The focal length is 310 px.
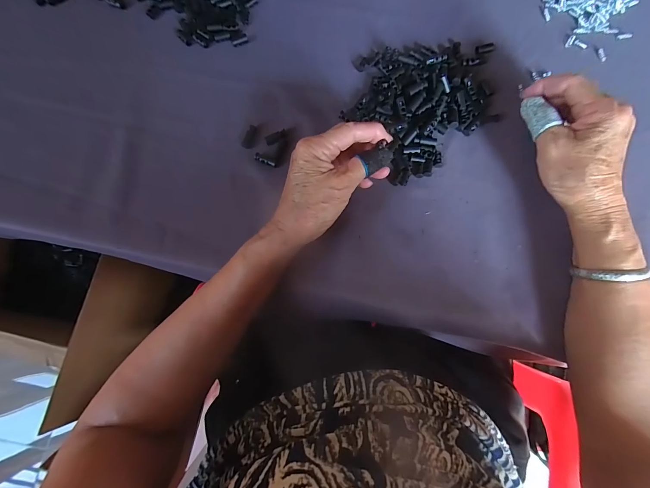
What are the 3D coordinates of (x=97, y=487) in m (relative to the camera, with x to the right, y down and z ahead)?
(-0.160, 0.171, 0.219)

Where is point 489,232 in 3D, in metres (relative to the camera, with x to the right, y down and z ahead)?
(0.168, -0.012, 0.318)

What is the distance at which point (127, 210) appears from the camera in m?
0.33

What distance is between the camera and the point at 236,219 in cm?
33.5

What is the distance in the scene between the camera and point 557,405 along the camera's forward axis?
34.5 cm

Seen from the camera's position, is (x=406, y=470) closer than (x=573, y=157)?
Yes

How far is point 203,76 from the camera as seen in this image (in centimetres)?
35.8

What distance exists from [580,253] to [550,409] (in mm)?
191

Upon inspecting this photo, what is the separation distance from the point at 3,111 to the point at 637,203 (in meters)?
0.71

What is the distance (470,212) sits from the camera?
0.32 metres

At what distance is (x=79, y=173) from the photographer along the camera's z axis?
0.34 m

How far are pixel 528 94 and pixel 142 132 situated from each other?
15.88 inches

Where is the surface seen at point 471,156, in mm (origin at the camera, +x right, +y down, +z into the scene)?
(158, -94, 335)

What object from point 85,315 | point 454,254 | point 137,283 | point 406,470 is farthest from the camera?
point 137,283

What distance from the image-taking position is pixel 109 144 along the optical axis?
34.5cm

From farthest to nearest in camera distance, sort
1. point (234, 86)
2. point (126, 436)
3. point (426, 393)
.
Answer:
point (234, 86)
point (426, 393)
point (126, 436)

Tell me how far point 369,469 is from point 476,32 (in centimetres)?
45.3

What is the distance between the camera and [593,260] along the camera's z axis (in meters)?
0.27

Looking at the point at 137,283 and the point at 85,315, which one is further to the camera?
the point at 137,283

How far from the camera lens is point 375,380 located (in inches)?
11.05

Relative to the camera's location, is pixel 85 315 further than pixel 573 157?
Yes

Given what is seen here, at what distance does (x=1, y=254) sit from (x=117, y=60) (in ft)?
2.37

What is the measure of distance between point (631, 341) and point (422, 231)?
0.610 ft
